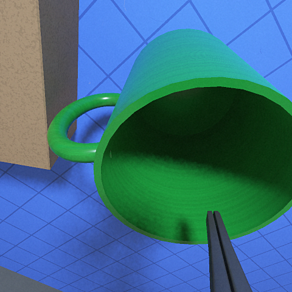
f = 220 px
> How much approach distance remains between the fingertips and the mug? Tell me briefly.
0.104 m or so.
